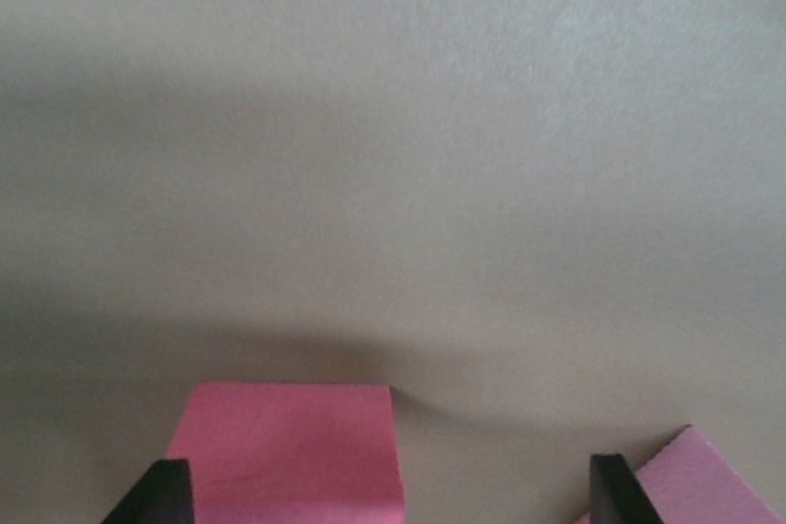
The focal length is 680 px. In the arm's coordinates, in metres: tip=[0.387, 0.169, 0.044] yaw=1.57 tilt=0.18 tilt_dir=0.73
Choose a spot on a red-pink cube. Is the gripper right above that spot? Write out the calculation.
Red-pink cube: pixel (294, 496)
Spot straight below the gripper: (393, 465)
Gap right in the picture ≈ -0.023 m
Gap up in the picture ≈ 0.000 m
Picture right, in the arm's axes = (cos(yaw), sin(yaw)) = (cos(1.57), sin(1.57)) = (0.001, 1.000)
Picture up, in the arm's axes = (-sin(yaw), cos(yaw)) = (-1.000, 0.001)
Move = gap right × picture right + gap up × picture up = -0.023 × (0.001, 1.000) + 0.000 × (-1.000, 0.001) = (0.000, -0.023) m
New position = tip + move = (0.387, 0.169) + (0.000, -0.023) = (0.387, 0.146) m
Distance to move = √(0.000² + (-0.023)²) = 0.023 m
Lined up (within 0.02 m)? 0.023 ≥ 0.02, so no
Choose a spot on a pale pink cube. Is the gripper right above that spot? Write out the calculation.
Pale pink cube: pixel (697, 496)
Spot straight below the gripper: (393, 465)
Gap right in the picture ≈ 0.095 m
Gap up in the picture ≈ -0.036 m
Picture right, in the arm's axes = (cos(yaw), sin(yaw)) = (cos(1.57), sin(1.57)) = (0.001, 1.000)
Picture up, in the arm's axes = (-sin(yaw), cos(yaw)) = (-1.000, 0.001)
Move = gap right × picture right + gap up × picture up = 0.095 × (0.001, 1.000) + (-0.036) × (-1.000, 0.001) = (0.036, 0.095) m
New position = tip + move = (0.387, 0.169) + (0.036, 0.095) = (0.423, 0.264) m
Distance to move = √(0.036² + 0.095²) = 0.102 m
Lined up (within 0.02 m)? 0.102 ≥ 0.02, so no
